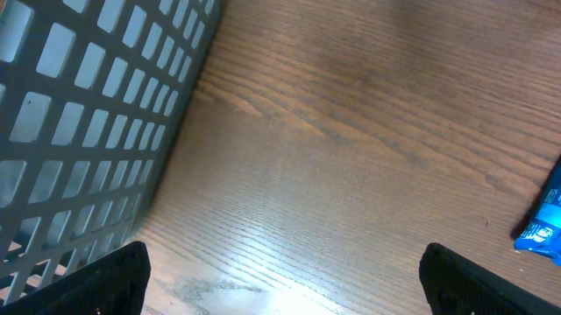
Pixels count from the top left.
The blue packet @ (538, 240) lies roughly 29.9cm from the fingertips.
